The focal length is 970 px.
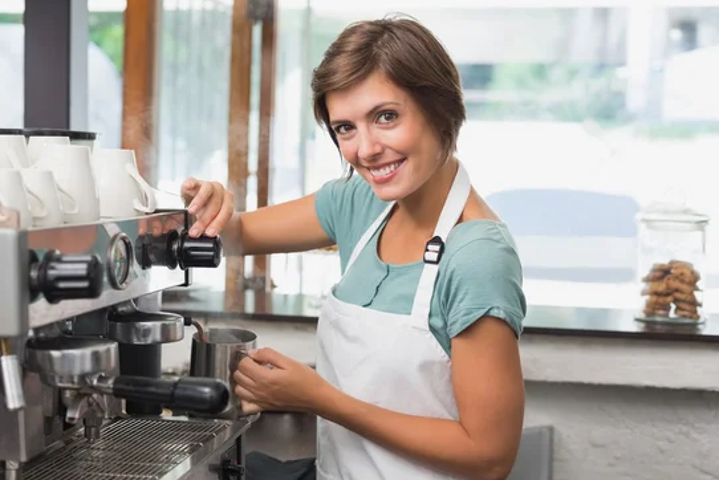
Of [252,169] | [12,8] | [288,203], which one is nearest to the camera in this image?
[288,203]

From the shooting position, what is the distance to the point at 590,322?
6.84 feet

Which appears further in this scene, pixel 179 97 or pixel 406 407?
pixel 179 97

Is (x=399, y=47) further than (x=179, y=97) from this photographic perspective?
No

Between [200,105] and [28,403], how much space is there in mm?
1846

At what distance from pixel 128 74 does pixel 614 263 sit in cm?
153

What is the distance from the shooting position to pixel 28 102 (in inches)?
87.3

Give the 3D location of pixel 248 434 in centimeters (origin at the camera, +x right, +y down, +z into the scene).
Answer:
(-23, 40, 200)

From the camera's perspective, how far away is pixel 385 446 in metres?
1.32

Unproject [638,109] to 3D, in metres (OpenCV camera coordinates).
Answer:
(0.86, -0.40, 2.97)

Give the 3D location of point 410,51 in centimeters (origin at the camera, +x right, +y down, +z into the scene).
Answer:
(7, -25, 129)

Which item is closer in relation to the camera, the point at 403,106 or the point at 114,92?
the point at 403,106

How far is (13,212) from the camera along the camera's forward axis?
0.87m

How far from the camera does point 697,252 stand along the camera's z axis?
223 cm

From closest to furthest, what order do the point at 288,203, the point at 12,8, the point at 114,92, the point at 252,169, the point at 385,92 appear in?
the point at 385,92
the point at 288,203
the point at 252,169
the point at 114,92
the point at 12,8

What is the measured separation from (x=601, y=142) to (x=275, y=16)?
3.57 ft

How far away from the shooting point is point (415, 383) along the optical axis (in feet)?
4.39

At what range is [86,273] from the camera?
0.86 metres

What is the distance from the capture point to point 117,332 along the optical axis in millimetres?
1155

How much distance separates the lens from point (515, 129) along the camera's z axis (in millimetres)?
3115

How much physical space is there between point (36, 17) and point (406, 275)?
128 cm

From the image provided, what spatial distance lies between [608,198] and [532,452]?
1158 mm

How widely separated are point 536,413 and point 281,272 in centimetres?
87
